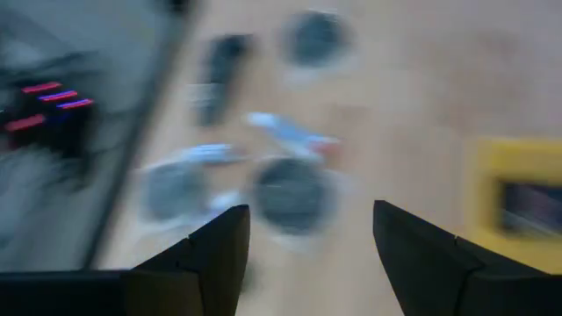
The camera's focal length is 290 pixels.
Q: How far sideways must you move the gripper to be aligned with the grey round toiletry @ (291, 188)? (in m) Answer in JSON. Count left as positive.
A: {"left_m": 0.001}
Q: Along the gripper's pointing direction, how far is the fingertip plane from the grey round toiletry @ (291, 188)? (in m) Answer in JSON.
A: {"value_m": 0.193}
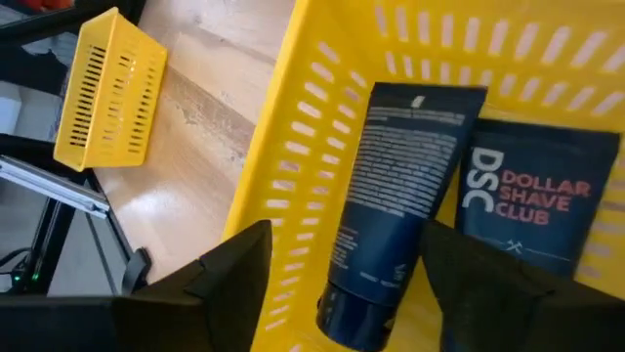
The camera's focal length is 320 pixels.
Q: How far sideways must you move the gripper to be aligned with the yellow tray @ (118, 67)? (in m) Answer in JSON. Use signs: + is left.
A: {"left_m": 0.193}
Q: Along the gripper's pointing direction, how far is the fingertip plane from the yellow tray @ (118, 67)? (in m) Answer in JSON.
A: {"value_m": 0.211}
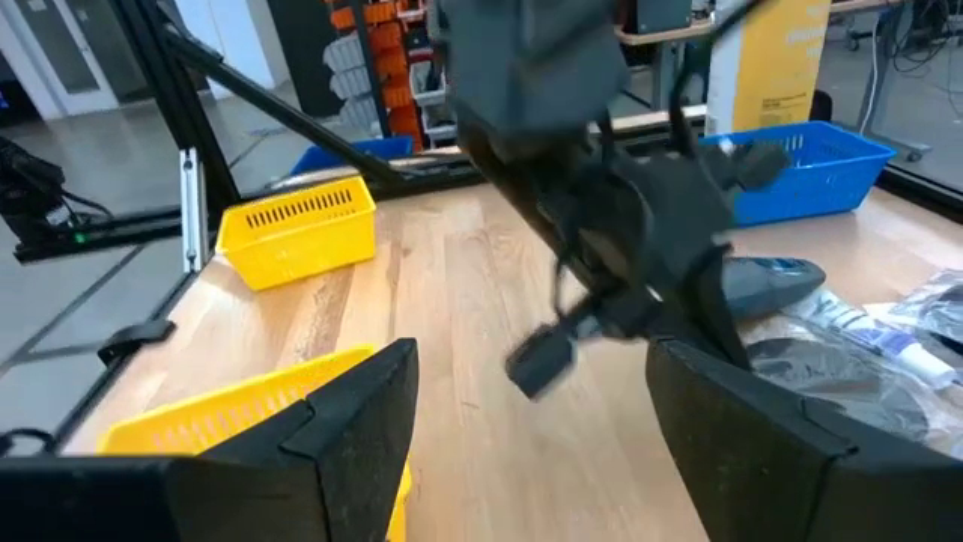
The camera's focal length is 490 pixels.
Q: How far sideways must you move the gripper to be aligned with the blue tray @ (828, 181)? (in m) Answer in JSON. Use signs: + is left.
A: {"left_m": -0.292}
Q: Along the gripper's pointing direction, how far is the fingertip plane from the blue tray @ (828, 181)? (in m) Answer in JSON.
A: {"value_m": 0.330}
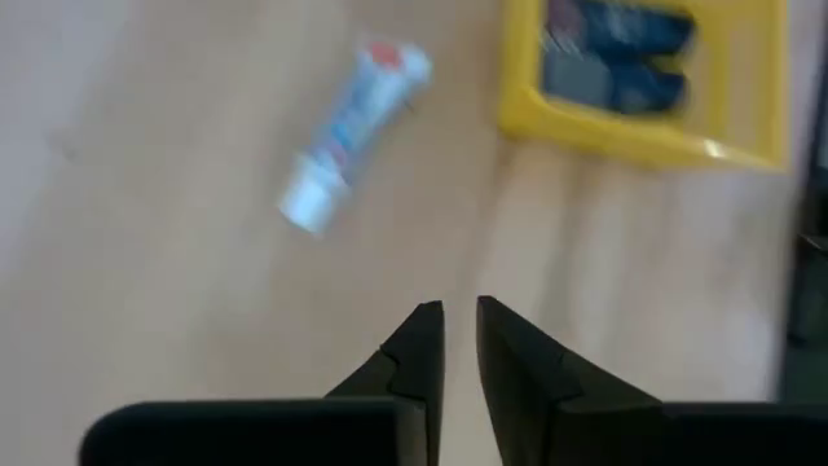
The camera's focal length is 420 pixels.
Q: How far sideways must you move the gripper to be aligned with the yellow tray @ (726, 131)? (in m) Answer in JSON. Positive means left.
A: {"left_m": -0.167}
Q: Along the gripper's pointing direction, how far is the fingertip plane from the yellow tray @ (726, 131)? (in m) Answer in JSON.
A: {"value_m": 0.149}
